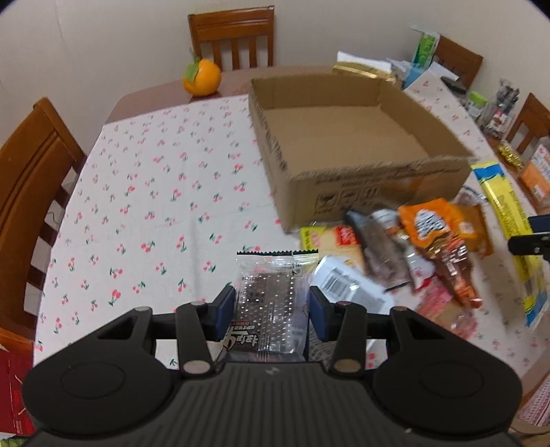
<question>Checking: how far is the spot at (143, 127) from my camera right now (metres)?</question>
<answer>0.398 m.</answer>
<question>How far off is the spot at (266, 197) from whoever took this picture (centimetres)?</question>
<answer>29.1 cm.</answer>
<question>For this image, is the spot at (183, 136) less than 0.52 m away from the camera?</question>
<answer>Yep.</answer>
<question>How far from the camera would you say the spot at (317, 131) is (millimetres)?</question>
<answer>350 mm.</answer>
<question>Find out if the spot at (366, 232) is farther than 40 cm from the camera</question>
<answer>Nope.</answer>
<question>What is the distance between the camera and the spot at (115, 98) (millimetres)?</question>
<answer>1020 mm.</answer>
